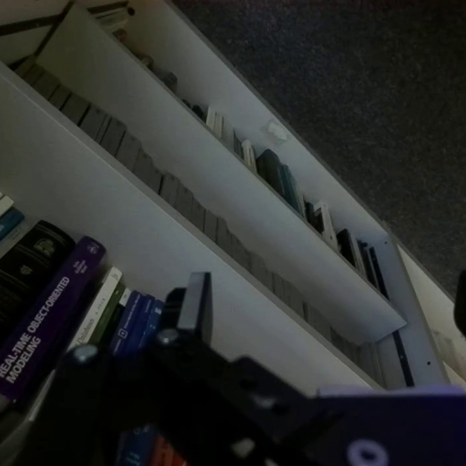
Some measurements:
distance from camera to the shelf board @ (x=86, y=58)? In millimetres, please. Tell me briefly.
The shelf board @ (x=86, y=58) sits 816 mm from the camera.

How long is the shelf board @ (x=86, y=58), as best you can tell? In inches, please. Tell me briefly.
The real-world length of the shelf board @ (x=86, y=58) comes to approximately 37.6 in.

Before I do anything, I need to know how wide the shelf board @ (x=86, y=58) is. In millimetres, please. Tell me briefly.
The estimated width of the shelf board @ (x=86, y=58) is 123 mm.

